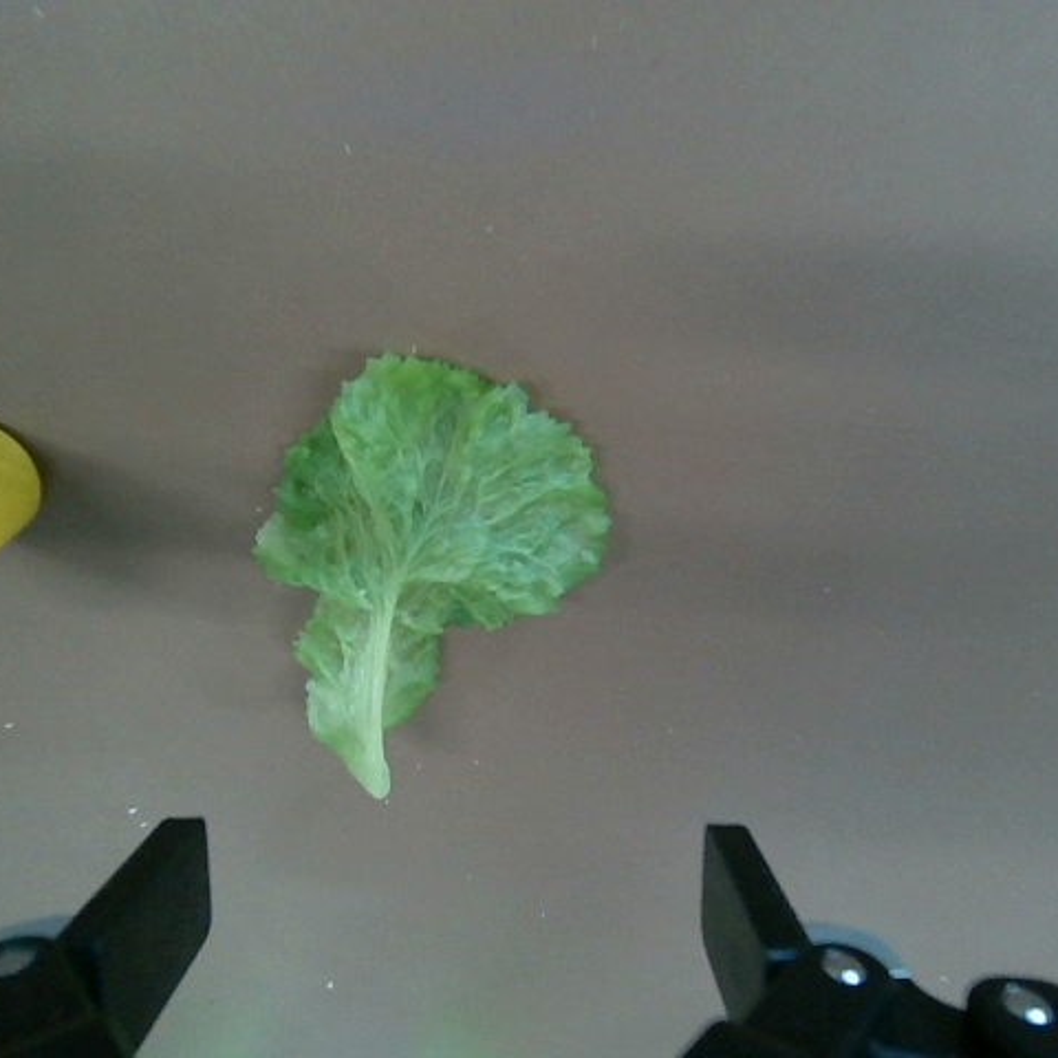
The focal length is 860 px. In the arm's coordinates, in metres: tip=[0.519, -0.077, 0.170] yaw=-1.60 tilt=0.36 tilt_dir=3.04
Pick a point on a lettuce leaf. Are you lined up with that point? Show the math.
Lettuce leaf: at (437, 505)
Spot straight below the gripper: (494, 511)
Error right in the picture ≈ -0.020 m
Error up in the picture ≈ 0.002 m
Picture right, in the arm's axes = (cos(yaw), sin(yaw)) = (cos(-1.60), sin(-1.60)) = (-0.029, -1.000)
Picture up, in the arm's axes = (-sin(yaw), cos(yaw)) = (1.000, -0.029)
Move = error right × picture right + error up × picture up = -0.020 × (-0.029, -1.000) + 0.002 × (1.000, -0.029) = (0.003, 0.020) m
Target = tip + move = (0.519, -0.077) + (0.003, 0.020) = (0.522, -0.057) m
Distance to move = √(0.003² + 0.020²) = 0.02022 m
Lined up (within 0.02 m)? 0.02022 ≥ 0.02, so no
